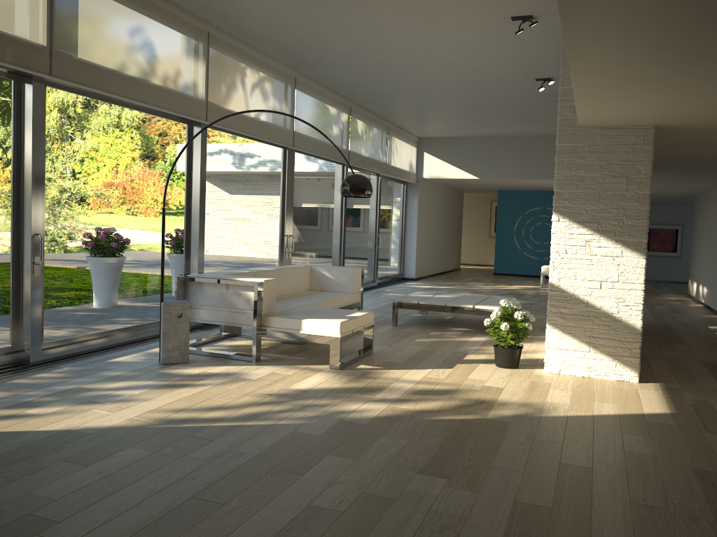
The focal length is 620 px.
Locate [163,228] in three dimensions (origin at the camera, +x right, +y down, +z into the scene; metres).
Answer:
(-1.49, -0.25, 4.75)

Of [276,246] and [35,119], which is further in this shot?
[276,246]

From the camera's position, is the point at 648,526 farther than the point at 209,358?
No

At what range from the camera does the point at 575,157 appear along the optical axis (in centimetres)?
484

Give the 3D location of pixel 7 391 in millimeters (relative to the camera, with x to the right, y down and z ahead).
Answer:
(-2198, 819, 3886)

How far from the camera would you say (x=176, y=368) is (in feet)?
15.3

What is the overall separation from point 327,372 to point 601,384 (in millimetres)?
2058

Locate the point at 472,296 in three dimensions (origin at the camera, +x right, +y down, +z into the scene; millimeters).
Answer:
(1405, 449, 7664)

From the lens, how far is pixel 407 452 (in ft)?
10.1

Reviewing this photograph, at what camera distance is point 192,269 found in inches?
244

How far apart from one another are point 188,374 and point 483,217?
16.5 metres

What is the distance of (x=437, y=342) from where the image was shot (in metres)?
6.11

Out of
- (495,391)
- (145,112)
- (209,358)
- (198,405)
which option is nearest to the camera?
(198,405)

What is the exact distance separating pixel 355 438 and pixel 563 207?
2.67 meters

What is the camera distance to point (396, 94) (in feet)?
29.6

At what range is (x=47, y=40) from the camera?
435cm

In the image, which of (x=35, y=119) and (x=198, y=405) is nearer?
(x=198, y=405)

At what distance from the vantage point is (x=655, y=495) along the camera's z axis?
2680mm

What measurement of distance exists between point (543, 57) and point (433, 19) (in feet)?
5.67

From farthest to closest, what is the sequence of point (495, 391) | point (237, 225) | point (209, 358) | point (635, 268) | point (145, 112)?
point (237, 225) → point (145, 112) → point (209, 358) → point (635, 268) → point (495, 391)

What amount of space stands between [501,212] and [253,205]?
33.2 ft

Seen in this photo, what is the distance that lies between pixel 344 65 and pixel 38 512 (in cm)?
621

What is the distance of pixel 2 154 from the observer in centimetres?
434
